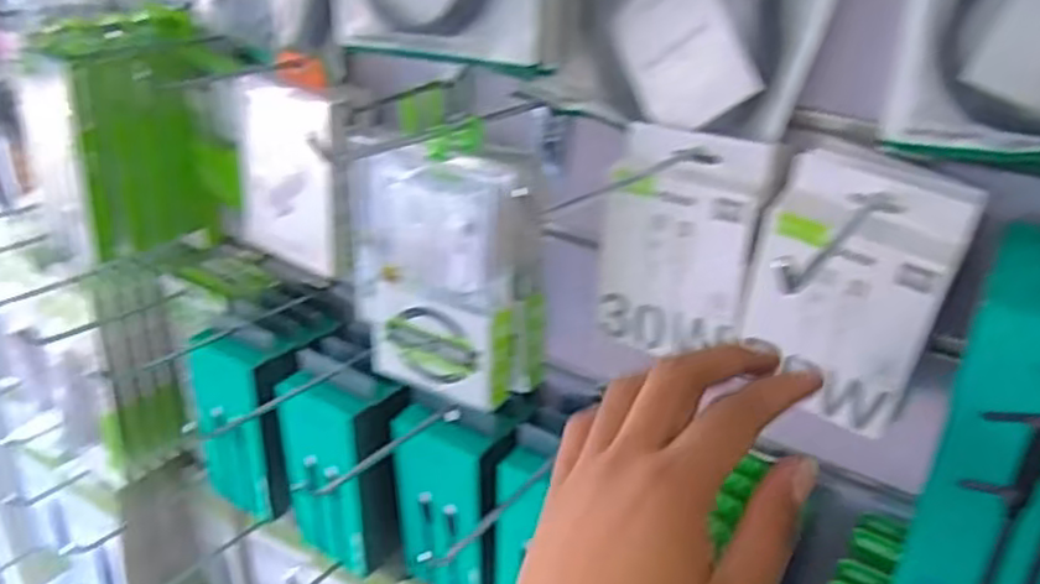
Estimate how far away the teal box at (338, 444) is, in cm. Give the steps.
Edge pixels: (365, 371), (347, 569)
Physical size ≈ 14.9 cm
Apparent size = √((365 - 347)² + (569 - 371)²) = 199 px
Focal length ≈ 840 px
Distance = focal length · physical size / apparent size = 840 · 14.9 / 199 = 62.9 cm
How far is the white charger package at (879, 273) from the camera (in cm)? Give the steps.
Edge pixels: (910, 163), (803, 408)
Physical size ≈ 12.9 cm
Apparent size = √((910 - 803)² + (408 - 163)²) = 267 px
Distance = focal length · physical size / apparent size = 840 · 12.9 / 267 = 40.6 cm
